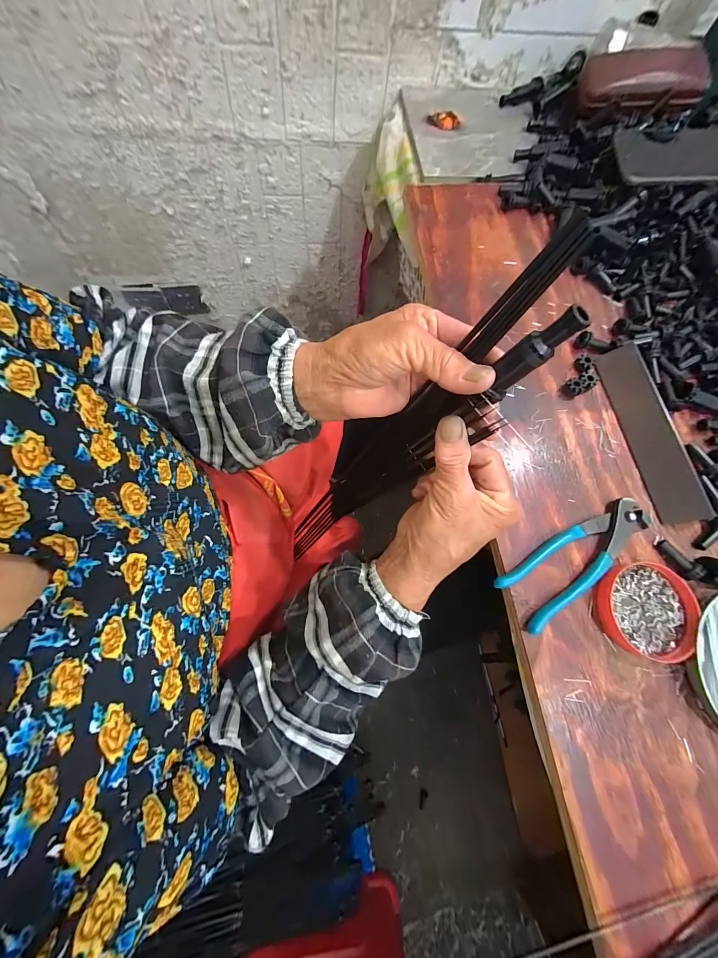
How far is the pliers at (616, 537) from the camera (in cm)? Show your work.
Opposite edges: (503, 590), (625, 498)
Real size across the line of sight ≈ 14.0 cm
Size in pixels = √((625 − 503)² + (590 − 498)²) = 153 px
Focal length ≈ 340 px
Distance from the camera = focal length × real size ÷ size in pixels = 340 × 14.0 ÷ 153 = 31.1 cm
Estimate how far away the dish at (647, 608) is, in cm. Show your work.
Opposite edges: (592, 612), (701, 612)
Real size across the line of sight ≈ 9.5 cm
Size in pixels = 701 − 592 = 109 px
Distance from the camera = focal length × real size ÷ size in pixels = 340 × 9.5 ÷ 109 = 29.6 cm
